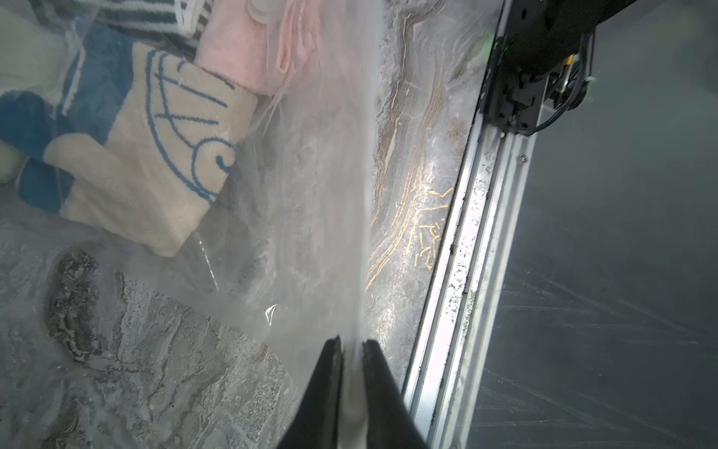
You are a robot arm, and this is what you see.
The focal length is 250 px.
Along the gripper's pointing direction, the vacuum bag at (310, 234) lies ahead of the fingertips by 194 millimeters.
The TCP must translate sideways to align with the vacuum bag at (310, 234), by 51 millimeters to the left.
